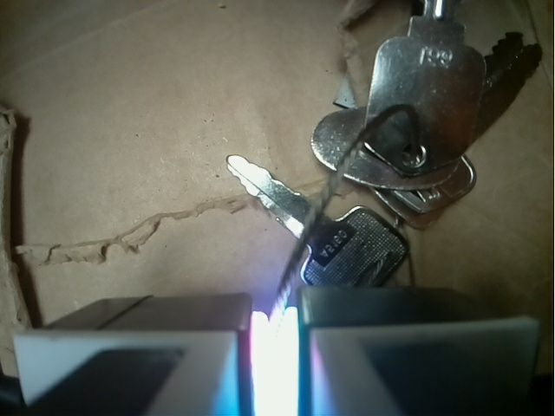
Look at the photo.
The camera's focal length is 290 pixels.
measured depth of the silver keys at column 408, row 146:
0.066 m.
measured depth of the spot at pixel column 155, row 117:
0.078 m.
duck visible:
No.
